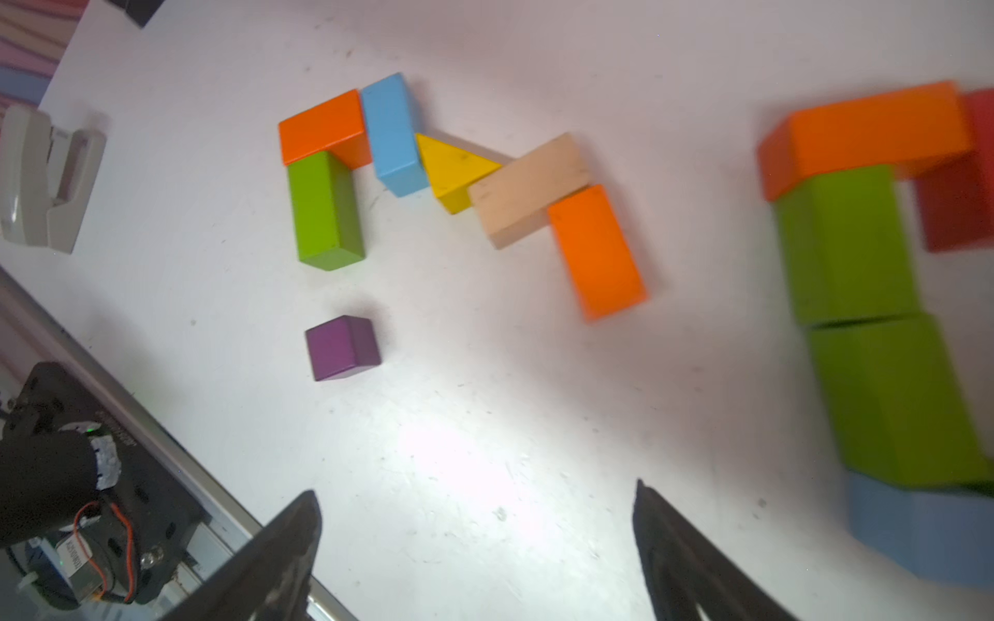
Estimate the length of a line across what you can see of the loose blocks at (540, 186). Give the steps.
True span ~ 6.3 cm
Edge pixels: (479, 219), (588, 161)
Span in pixels = sqrt((588 - 479)**2 + (219 - 161)**2) = 123 px
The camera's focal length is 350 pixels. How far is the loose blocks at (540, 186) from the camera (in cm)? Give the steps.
Depth = focal length * true span / span in pixels = 350 * 6.3 / 123 = 17.9 cm
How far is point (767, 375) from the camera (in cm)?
17.8
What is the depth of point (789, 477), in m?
0.172
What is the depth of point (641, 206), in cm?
20.0
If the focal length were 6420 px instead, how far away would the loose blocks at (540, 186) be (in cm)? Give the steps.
Depth = focal length * true span / span in pixels = 6420 * 6.3 / 123 = 328.8 cm
